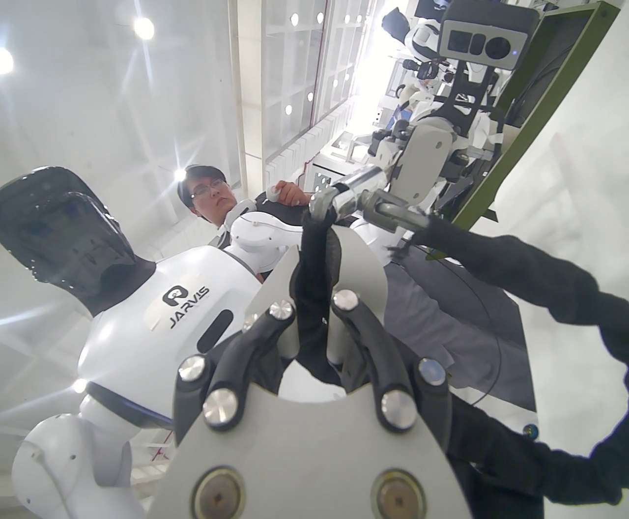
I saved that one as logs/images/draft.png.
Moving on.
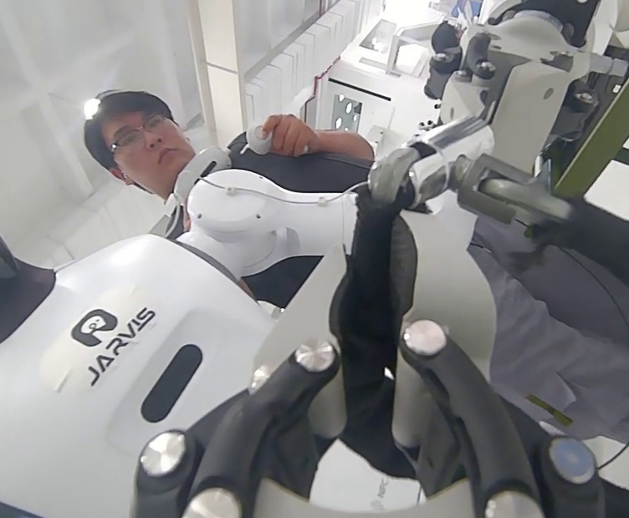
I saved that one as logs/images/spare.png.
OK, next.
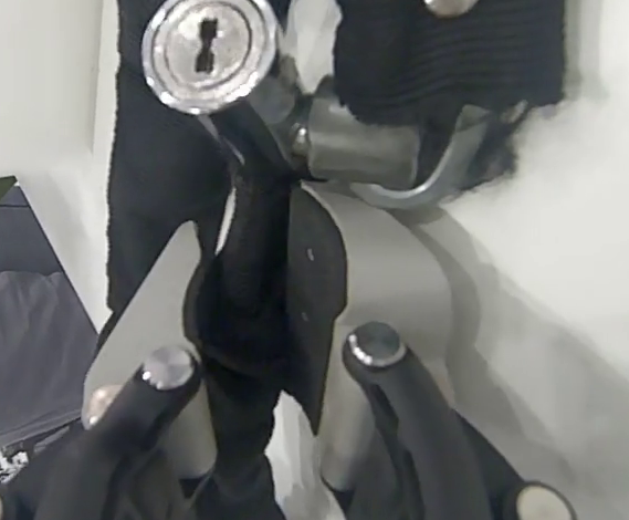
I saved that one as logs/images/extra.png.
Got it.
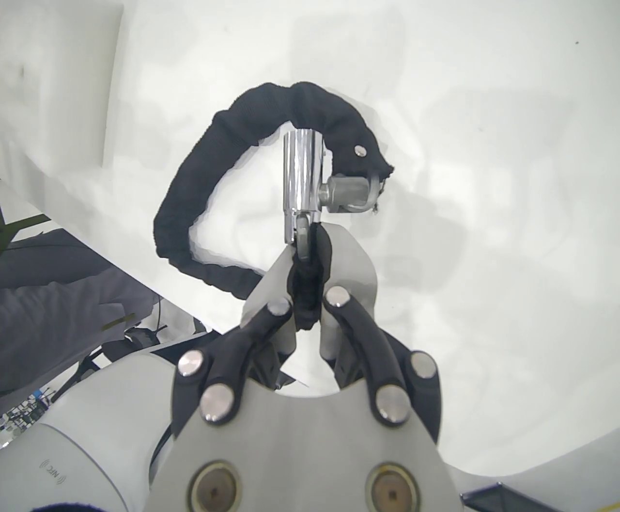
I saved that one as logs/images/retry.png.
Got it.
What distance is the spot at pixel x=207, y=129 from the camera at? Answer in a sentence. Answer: Measured from the camera, the spot at pixel x=207, y=129 is 0.6ft away.
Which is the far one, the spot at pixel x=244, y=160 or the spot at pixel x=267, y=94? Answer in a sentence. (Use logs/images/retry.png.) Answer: Between the spot at pixel x=267, y=94 and the spot at pixel x=244, y=160, the one that lies farther from the camera is the spot at pixel x=244, y=160.
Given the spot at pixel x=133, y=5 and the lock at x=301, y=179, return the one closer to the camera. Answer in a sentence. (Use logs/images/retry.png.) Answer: From the camera's viewpoint, the closer of the spot at pixel x=133, y=5 and the lock at x=301, y=179 is the lock at x=301, y=179.
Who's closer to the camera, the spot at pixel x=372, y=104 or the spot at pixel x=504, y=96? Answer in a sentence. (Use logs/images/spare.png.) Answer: Between the spot at pixel x=372, y=104 and the spot at pixel x=504, y=96, the lens is nearest to the spot at pixel x=504, y=96.
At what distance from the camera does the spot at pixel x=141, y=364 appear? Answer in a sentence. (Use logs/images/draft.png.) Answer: The spot at pixel x=141, y=364 is at a depth of 1.0ft.
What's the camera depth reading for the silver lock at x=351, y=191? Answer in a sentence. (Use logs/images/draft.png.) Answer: The silver lock at x=351, y=191 lies at roughly 0.4ft from the camera.
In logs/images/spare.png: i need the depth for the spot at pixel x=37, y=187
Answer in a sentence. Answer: The spot at pixel x=37, y=187 lies at roughly 12.1ft from the camera.
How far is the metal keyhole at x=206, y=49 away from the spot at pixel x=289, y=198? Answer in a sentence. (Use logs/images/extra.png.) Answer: The Euclidean distance from the metal keyhole at x=206, y=49 to the spot at pixel x=289, y=198 measures 0.1ft.
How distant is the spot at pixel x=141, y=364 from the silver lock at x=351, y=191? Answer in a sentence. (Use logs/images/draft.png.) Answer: The estimated distance from the spot at pixel x=141, y=364 to the silver lock at x=351, y=191 is 1.2ft.
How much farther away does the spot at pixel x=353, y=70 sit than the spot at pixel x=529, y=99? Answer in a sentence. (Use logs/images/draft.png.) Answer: The range offset of the spot at pixel x=353, y=70 beyond the spot at pixel x=529, y=99 is 19.6ft.
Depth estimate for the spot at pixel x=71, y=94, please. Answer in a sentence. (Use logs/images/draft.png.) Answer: The camera depth at the spot at pixel x=71, y=94 is 7.1ft.
